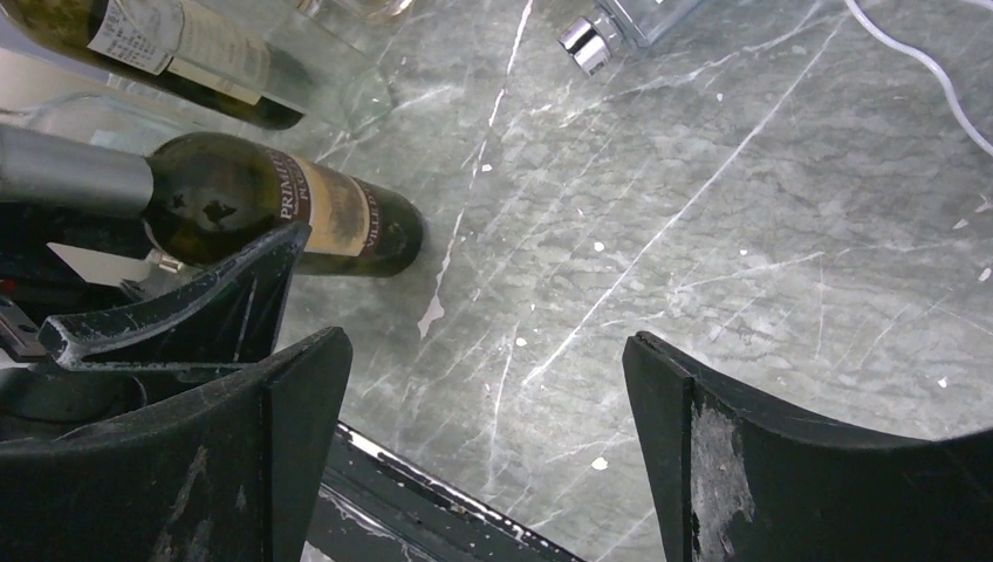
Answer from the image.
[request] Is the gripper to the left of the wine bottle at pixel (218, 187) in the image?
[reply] No.
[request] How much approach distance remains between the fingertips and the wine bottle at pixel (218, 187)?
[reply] Something like 11.2 cm.
